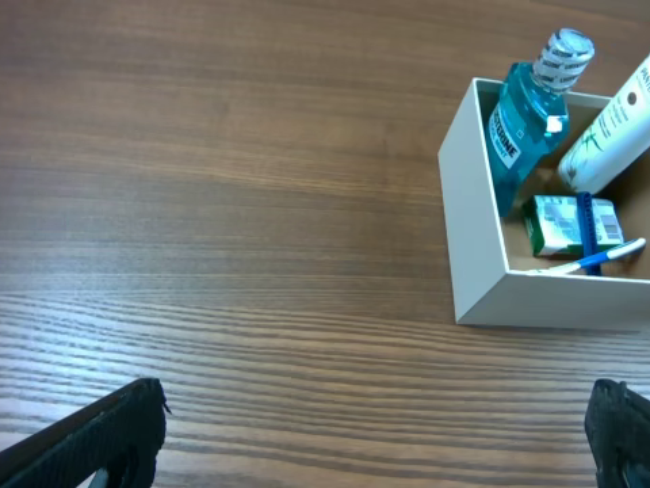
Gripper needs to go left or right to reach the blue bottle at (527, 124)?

Right.

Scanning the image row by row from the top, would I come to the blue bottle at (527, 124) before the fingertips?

Yes.

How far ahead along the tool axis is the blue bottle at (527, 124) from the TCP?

26.3 centimetres.

